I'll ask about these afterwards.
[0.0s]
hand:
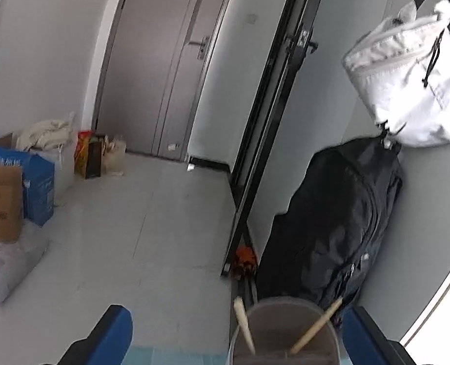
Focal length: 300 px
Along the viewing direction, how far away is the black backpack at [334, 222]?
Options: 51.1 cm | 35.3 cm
51.1 cm
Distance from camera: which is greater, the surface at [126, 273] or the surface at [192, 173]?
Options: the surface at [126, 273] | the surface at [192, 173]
the surface at [192, 173]
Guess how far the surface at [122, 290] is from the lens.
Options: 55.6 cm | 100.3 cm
100.3 cm
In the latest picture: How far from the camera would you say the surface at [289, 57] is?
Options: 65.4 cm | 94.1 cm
94.1 cm
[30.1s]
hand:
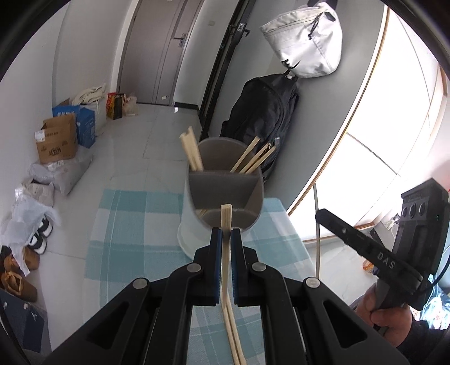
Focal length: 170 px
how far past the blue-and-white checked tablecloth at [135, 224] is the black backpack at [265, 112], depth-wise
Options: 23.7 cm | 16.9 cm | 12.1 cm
16.9 cm
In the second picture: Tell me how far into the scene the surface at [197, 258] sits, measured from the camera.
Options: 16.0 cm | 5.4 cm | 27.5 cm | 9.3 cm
9.3 cm
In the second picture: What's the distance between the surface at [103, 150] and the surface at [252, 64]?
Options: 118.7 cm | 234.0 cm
118.7 cm
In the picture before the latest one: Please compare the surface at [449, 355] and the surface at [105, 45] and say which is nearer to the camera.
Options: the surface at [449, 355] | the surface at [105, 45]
the surface at [449, 355]
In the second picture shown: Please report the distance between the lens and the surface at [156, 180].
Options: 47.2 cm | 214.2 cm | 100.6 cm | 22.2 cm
100.6 cm
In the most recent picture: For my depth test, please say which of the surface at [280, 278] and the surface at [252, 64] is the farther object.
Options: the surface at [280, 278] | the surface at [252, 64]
the surface at [252, 64]
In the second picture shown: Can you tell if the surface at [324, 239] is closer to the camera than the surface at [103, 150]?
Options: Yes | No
Yes
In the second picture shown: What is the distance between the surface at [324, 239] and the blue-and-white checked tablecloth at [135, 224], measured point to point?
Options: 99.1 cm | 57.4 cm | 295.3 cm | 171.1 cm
99.1 cm
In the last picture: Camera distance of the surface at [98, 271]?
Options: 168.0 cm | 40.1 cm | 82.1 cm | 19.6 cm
19.6 cm
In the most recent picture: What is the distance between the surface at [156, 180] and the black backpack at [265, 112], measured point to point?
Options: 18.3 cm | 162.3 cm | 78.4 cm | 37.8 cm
78.4 cm
